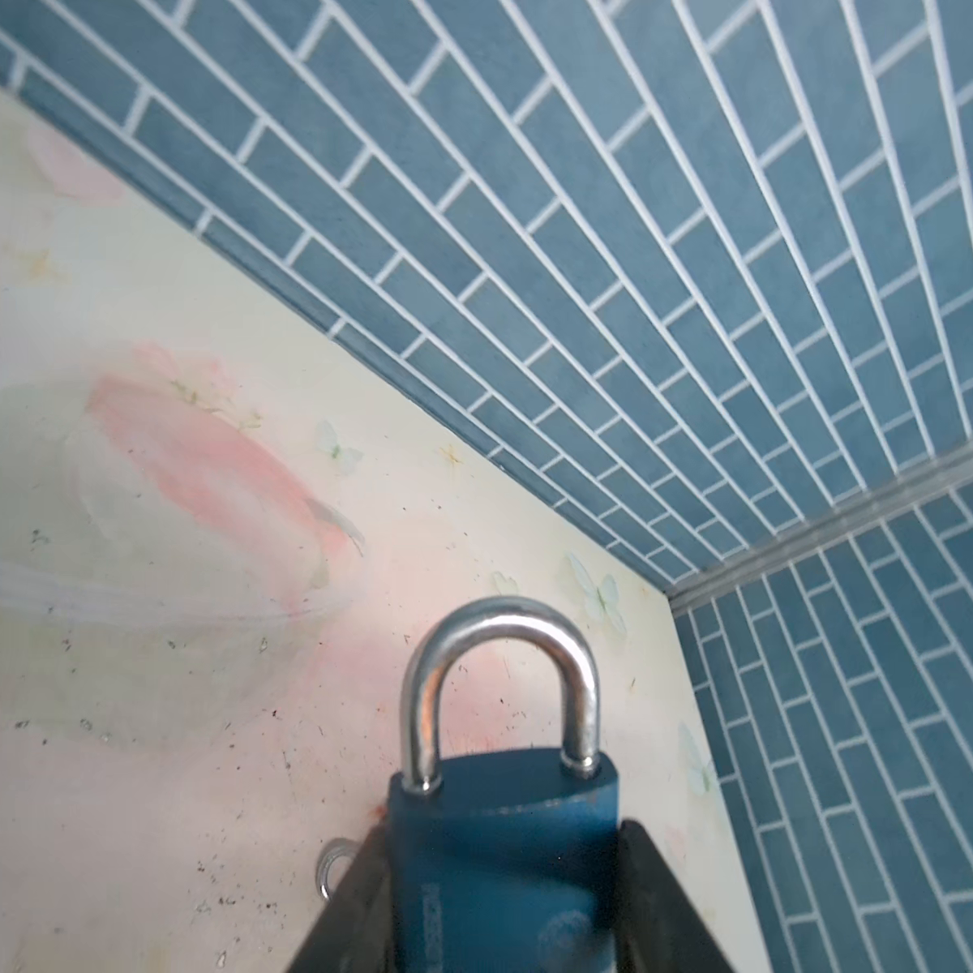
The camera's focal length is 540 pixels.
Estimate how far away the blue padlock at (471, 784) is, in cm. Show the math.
True size: about 3.6 cm
Endpoints: (390, 784), (617, 784)
Size in pixels = 617 - 390 = 227 px
Distance = focal length * true size / size in pixels = 540 * 3.6 / 227 = 8.6 cm
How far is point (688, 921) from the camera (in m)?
0.07
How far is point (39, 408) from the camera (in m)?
0.28
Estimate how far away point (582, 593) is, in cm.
63.1
